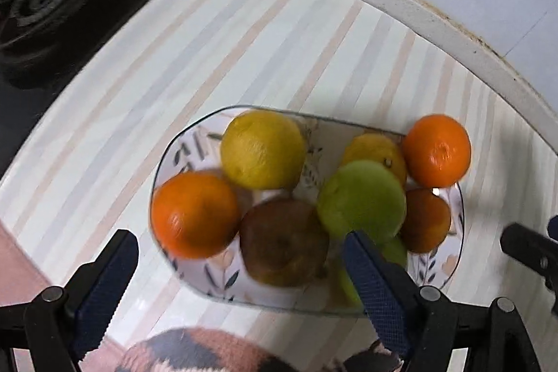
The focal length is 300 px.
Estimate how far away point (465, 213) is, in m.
0.242
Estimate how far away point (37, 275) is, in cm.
22.5
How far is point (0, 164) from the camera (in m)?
0.261
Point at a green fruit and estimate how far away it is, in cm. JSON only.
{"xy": [364, 198], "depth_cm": 15.8}
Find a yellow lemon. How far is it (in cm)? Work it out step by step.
Location: (262, 146)
Edge pixels: (220, 150), (306, 150)
Span in pixels = 306 - 220 = 86 px
Actual span: about 6.1 cm
Distance = focal length * actual span / span in pixels = 300 * 6.1 / 86 = 21.3 cm
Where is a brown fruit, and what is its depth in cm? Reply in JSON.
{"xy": [283, 239], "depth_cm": 17.8}
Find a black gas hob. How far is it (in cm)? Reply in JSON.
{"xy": [23, 21], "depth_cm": 29.7}
